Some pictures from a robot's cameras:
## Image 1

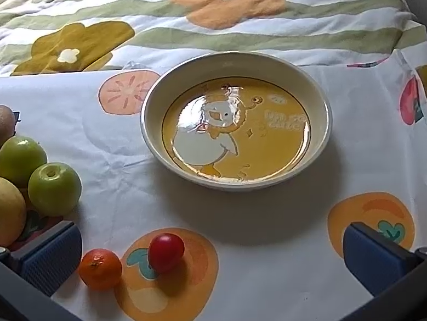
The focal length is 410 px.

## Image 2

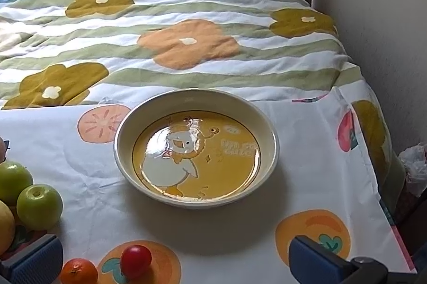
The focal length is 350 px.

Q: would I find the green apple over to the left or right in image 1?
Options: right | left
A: left
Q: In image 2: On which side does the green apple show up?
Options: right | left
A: left
